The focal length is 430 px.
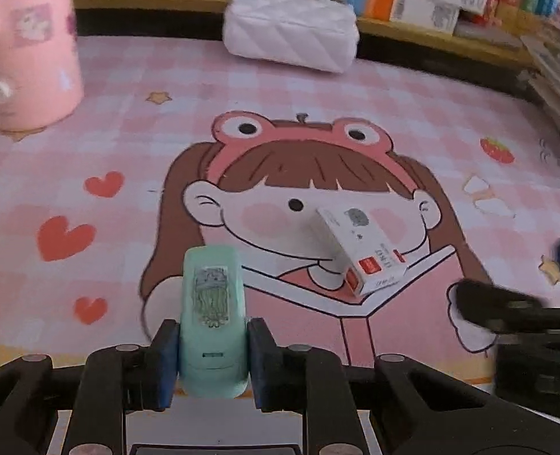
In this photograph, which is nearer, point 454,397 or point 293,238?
point 454,397

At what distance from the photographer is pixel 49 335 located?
174 mm

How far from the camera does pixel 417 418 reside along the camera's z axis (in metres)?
0.070

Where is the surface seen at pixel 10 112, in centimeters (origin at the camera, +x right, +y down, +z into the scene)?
(-19.1, -8.4, 25.5)

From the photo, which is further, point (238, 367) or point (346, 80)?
point (346, 80)

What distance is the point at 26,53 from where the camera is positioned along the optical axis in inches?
9.13

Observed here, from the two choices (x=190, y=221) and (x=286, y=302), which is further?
(x=190, y=221)

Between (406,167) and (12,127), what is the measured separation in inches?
11.73

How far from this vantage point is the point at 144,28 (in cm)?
42.5

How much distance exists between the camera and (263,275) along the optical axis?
8.75 inches

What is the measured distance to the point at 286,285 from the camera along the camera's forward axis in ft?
0.720

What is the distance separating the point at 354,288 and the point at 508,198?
0.181 meters

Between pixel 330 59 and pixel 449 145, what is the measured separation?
5.25 inches

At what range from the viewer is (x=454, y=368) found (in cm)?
20.1

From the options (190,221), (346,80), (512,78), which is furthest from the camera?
(512,78)

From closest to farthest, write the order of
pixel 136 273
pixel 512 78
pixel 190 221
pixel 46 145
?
pixel 136 273 < pixel 190 221 < pixel 46 145 < pixel 512 78

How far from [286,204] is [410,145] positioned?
0.454 feet

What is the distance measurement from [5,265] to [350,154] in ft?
0.790

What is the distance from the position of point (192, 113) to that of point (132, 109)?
0.047 m

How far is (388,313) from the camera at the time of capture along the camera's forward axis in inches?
8.58

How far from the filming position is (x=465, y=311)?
226 mm

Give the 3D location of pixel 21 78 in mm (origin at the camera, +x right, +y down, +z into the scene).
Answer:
(-175, -104, 242)

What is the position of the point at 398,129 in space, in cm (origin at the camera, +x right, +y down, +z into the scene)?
(10.2, -8.3, 34.9)
